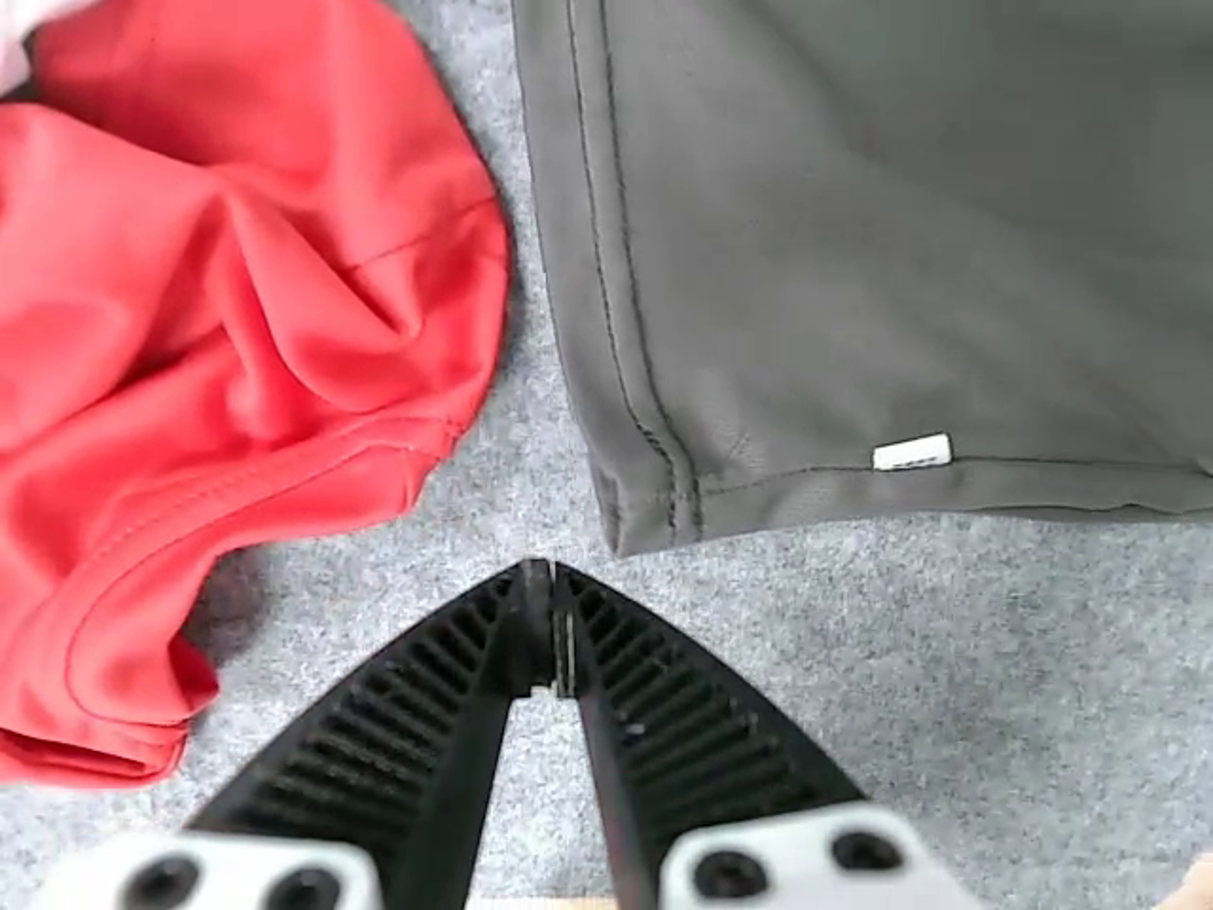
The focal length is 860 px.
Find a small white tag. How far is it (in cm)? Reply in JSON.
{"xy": [933, 450], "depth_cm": 20.6}
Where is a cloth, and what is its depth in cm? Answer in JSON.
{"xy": [254, 241], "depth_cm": 17.2}
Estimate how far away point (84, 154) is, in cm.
16.5
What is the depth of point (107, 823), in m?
0.237
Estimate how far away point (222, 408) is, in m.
0.192
